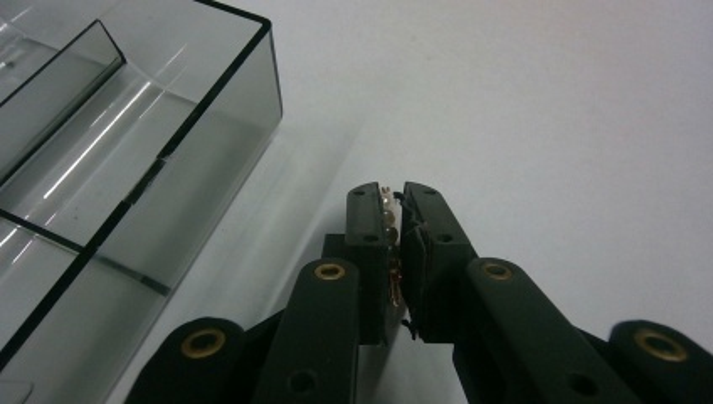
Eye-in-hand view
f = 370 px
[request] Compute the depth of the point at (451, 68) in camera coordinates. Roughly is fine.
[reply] 15 cm
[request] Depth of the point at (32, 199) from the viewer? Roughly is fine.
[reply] 11 cm
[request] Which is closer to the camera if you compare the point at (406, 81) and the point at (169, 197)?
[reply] The point at (169, 197)
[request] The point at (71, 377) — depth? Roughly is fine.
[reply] 7 cm
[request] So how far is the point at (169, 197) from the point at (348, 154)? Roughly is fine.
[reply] 6 cm
